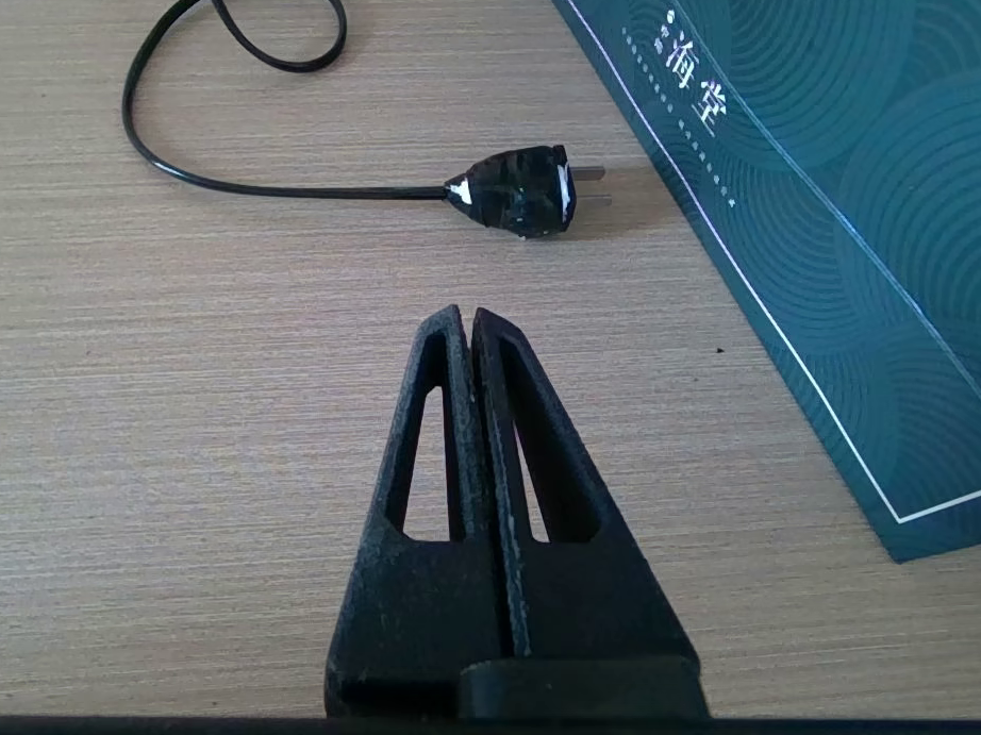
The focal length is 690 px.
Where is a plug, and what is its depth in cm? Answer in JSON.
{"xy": [514, 194], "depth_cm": 23.0}
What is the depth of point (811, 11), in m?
0.175
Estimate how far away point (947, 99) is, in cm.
15.1
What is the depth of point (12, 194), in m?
0.244
